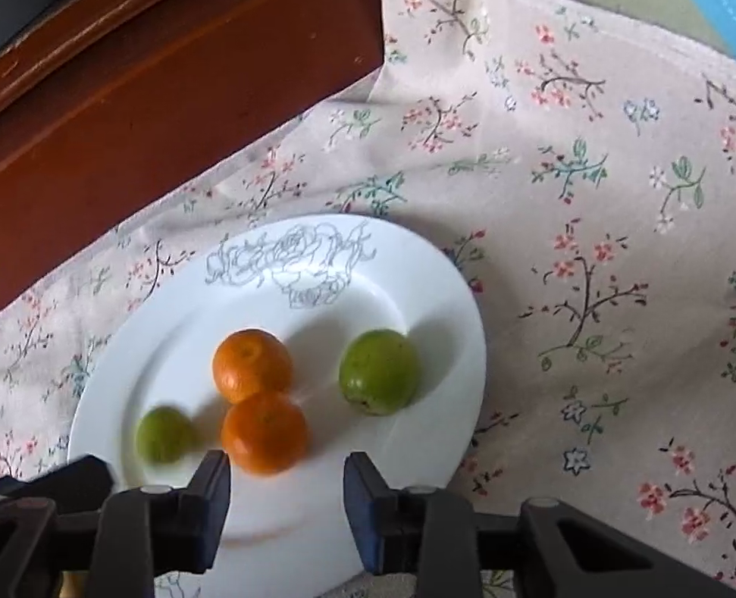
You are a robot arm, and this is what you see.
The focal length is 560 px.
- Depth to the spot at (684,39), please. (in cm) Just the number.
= 16.6
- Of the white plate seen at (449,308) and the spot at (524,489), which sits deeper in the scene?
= white plate seen at (449,308)
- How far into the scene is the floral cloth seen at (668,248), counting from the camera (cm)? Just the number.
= 21.9
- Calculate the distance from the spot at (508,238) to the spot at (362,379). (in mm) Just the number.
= 106
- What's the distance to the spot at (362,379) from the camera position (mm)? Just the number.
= 201
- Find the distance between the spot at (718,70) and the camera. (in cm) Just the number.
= 15.9
